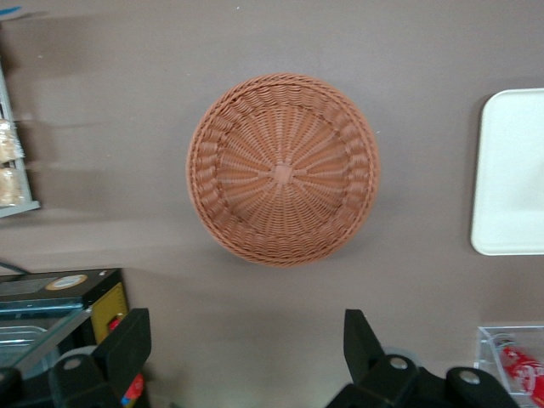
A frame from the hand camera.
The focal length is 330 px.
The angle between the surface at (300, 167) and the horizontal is 2°.
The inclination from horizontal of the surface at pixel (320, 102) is 55°.
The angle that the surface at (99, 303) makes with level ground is 87°.
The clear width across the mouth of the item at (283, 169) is 27.4 centimeters.
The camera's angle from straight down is 12°.
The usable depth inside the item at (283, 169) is 4.6 centimeters.
